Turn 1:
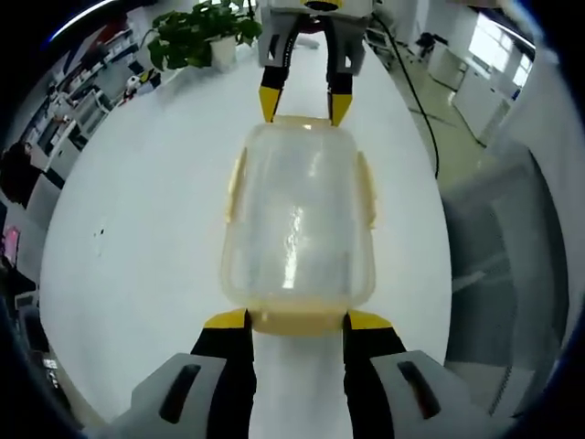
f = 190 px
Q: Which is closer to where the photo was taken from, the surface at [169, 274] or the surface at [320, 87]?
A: the surface at [169, 274]
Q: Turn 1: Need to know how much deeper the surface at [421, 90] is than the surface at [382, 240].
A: 158.2 cm
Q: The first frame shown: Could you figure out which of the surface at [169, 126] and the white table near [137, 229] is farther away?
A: the surface at [169, 126]
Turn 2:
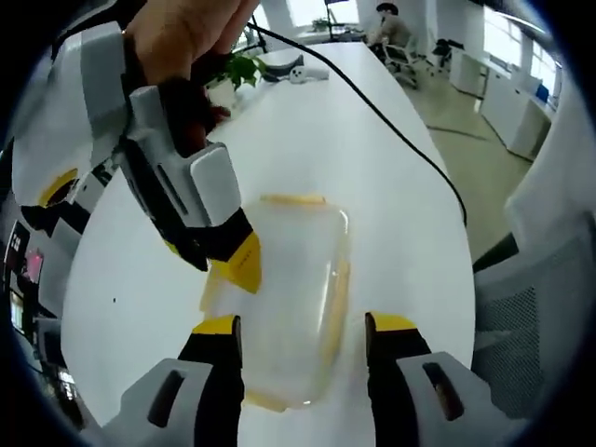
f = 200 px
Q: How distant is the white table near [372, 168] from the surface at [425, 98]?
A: 260.0 cm
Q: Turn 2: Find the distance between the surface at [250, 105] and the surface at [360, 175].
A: 43.0 cm
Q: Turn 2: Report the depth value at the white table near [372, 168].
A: 28.0 cm
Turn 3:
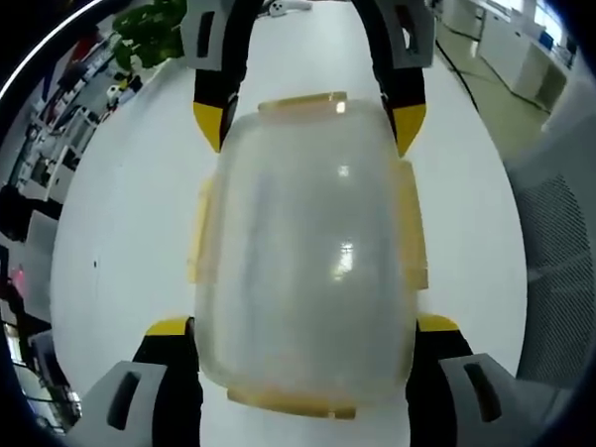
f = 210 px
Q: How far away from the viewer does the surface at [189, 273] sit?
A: 18.5 cm
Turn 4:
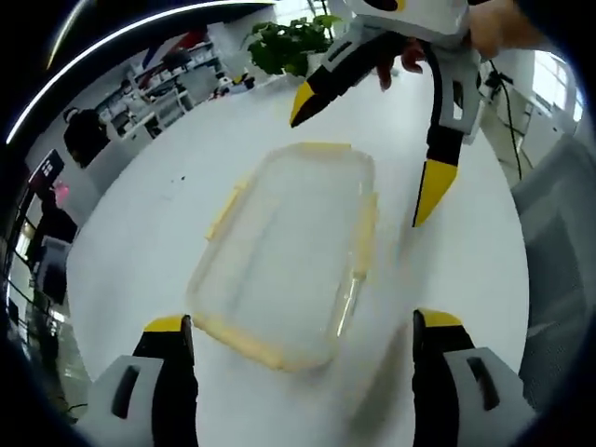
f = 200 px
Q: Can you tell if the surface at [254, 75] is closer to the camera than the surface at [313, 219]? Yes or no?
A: no
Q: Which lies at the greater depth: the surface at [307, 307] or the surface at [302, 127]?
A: the surface at [302, 127]
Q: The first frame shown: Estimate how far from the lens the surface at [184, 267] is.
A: 21.1 cm
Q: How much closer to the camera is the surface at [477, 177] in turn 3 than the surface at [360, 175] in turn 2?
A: 12.9 cm
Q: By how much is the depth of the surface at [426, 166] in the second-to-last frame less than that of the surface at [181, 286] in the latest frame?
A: 3.5 cm
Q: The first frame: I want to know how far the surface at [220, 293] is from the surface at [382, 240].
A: 20.2 cm
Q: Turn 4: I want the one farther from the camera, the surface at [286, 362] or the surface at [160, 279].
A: the surface at [160, 279]
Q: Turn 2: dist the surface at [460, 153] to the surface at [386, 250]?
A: 176.5 cm
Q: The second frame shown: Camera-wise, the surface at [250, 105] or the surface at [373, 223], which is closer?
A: the surface at [373, 223]
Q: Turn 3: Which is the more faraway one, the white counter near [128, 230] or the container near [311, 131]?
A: the white counter
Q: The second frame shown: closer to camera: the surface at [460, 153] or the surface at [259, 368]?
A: the surface at [259, 368]
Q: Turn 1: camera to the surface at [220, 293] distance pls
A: 20.0 cm
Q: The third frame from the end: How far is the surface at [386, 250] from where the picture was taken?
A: 21.4 cm
